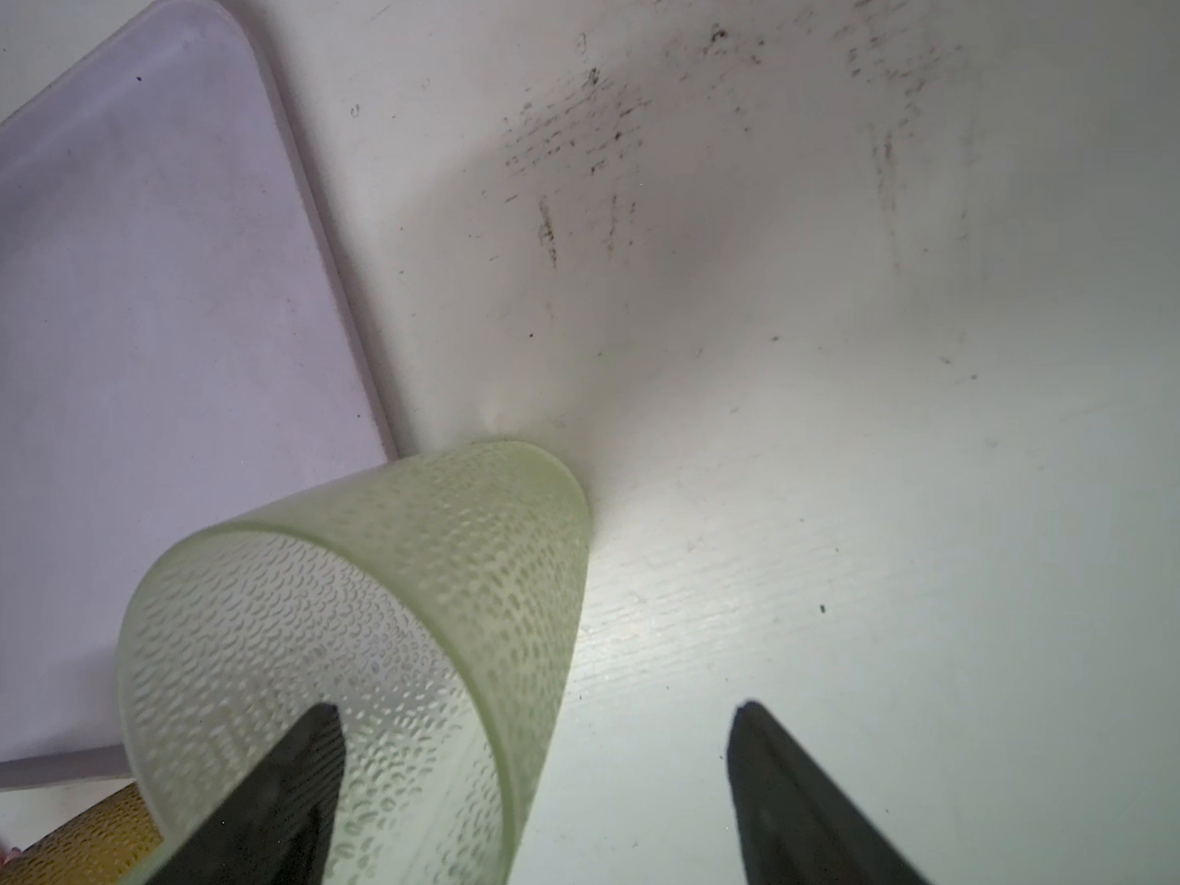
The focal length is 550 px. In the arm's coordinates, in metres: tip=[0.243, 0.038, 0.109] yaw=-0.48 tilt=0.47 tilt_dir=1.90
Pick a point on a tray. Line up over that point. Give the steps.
Tray: at (88, 313)
Going straight down, the gripper lands at: (530, 729)
Offset right in the image ≈ -0.232 m
Offset up in the image ≈ 0.071 m
Image right, in the arm's axes = (cos(yaw), sin(yaw)) = (cos(-0.48), sin(-0.48)) = (0.887, -0.462)
Image up, in the arm's axes = (-sin(yaw), cos(yaw)) = (0.462, 0.887)
Move = offset right × image right + offset up × image up = -0.232 × (0.887, -0.462) + 0.071 × (0.462, 0.887) = (-0.173, 0.170) m
Target = tip + move = (0.243, 0.038) + (-0.173, 0.170) = (0.070, 0.208) m
Length of the move = √((-0.173)² + 0.170²) = 0.243 m
Lined up before the move (within 0.02 m)? 0.243 ≥ 0.02, so no
